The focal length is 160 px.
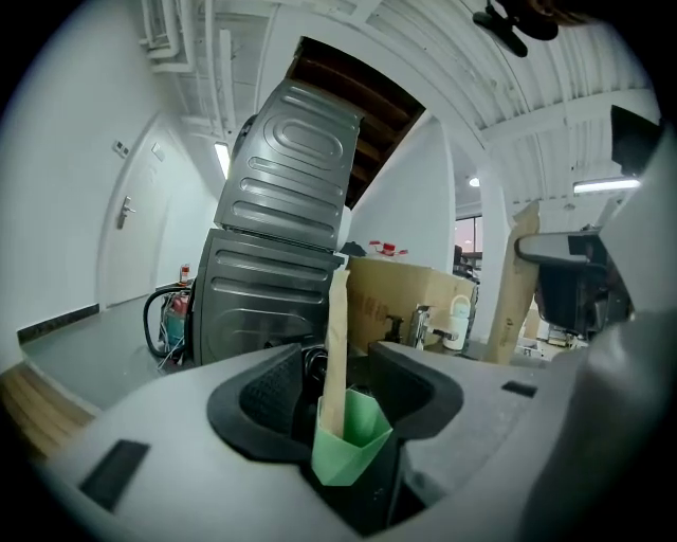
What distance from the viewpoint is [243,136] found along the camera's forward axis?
48.7 cm

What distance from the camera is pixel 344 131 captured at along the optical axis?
2.068ft

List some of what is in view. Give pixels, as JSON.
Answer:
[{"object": "tan paper-wrapped toothbrush", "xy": [335, 348]}, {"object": "small green cup", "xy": [349, 436]}]

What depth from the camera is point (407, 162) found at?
1.44 m

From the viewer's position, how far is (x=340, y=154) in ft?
2.06

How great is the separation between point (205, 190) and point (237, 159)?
11.005 ft

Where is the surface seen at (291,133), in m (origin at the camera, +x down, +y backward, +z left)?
(-0.557, -0.529, 0.188)

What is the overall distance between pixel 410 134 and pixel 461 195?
3.80 m

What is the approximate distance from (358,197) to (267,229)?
171.5 centimetres

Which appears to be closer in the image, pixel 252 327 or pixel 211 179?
pixel 252 327

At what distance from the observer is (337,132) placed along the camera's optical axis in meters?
0.62

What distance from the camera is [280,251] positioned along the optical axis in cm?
55.2

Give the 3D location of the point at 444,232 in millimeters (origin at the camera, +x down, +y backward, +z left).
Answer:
(-263, -1011, -778)

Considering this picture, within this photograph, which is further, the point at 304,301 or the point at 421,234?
the point at 421,234

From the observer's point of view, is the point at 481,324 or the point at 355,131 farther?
the point at 481,324

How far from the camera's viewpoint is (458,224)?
5.23 meters

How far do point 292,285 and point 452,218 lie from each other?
3.888 ft

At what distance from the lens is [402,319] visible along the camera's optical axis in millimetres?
551
